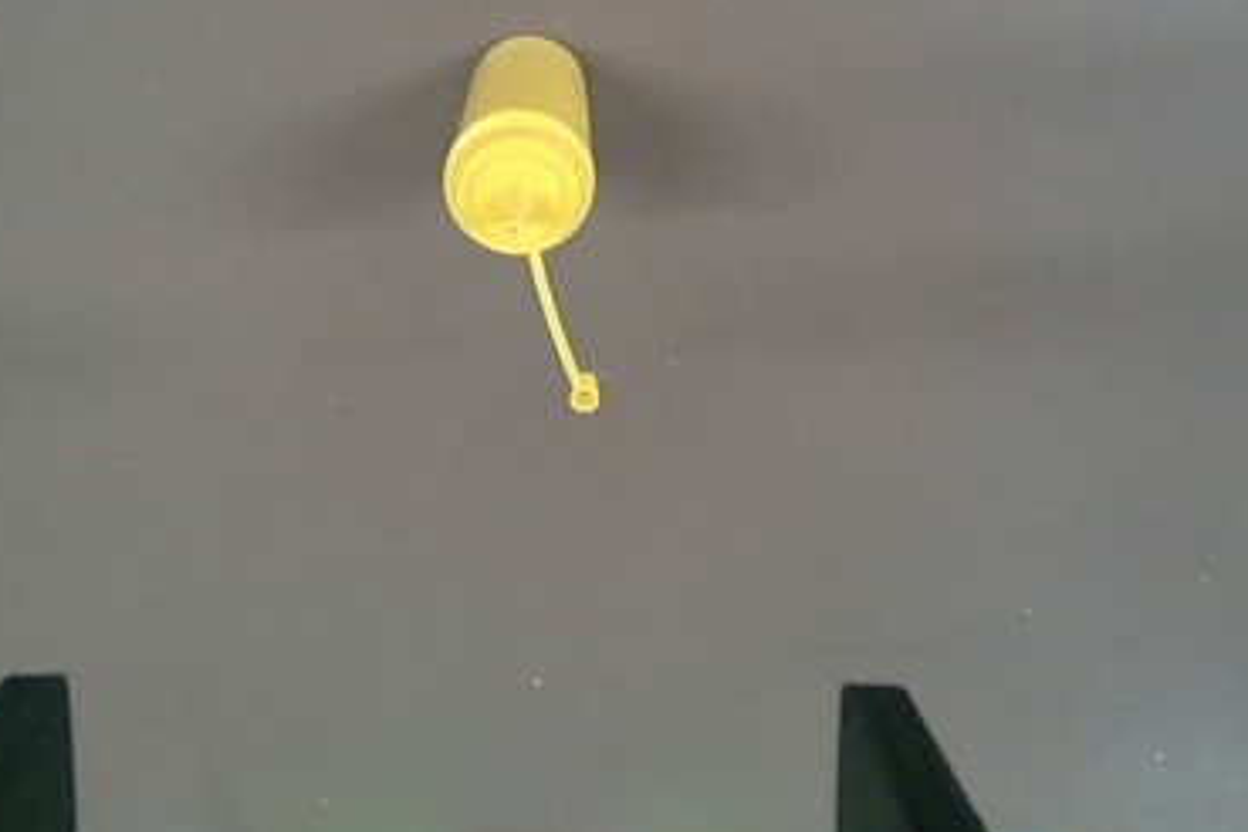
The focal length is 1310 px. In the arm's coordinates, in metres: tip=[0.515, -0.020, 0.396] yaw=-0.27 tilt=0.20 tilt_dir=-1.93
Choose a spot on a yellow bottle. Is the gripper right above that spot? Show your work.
Yellow bottle: pixel (519, 160)
Where the gripper would land: (521, 174)
Error right in the picture ≈ -0.001 m
Error up in the picture ≈ 0.004 m
Picture right, in the arm's axes = (cos(yaw), sin(yaw)) = (cos(-0.27), sin(-0.27)) = (0.964, -0.267)
Picture up, in the arm's axes = (-sin(yaw), cos(yaw)) = (0.267, 0.964)
Move = error right × picture right + error up × picture up = -0.001 × (0.964, -0.267) + 0.004 × (0.267, 0.964) = (0.000, 0.004) m
New position = tip + move = (0.515, -0.020) + (0.000, 0.004) = (0.515, -0.016) m
Distance to move = √(0.000² + 0.004²) = 0.004 m
Lined up (within 0.02 m)? 0.004 < 0.02, so yes
